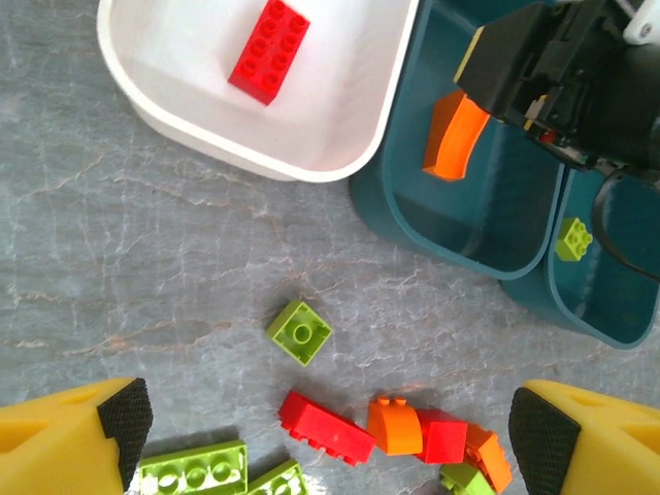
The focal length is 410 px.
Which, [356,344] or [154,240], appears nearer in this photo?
[154,240]

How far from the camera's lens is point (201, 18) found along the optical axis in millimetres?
268

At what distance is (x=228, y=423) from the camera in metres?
0.27

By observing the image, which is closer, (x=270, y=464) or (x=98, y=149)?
(x=98, y=149)

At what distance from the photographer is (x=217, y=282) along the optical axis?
0.887 feet

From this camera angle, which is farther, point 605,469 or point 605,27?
point 605,27

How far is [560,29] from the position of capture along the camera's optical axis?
0.20m

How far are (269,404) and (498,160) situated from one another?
11.58 inches

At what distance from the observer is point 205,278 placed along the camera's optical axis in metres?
0.27

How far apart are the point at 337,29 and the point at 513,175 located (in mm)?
196

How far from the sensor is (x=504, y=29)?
9.01 inches

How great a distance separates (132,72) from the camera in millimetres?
247

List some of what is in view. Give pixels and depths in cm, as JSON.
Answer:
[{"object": "lime brick", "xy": [573, 239], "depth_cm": 39.6}]

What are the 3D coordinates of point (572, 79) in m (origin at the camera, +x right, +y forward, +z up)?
(0.124, 0.201, 0.084)

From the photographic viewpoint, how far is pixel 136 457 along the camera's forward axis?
0.09m

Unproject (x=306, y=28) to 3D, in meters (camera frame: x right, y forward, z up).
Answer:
(-0.013, 0.282, 0.154)

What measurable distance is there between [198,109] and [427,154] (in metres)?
0.19

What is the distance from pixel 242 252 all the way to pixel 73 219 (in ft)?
0.34
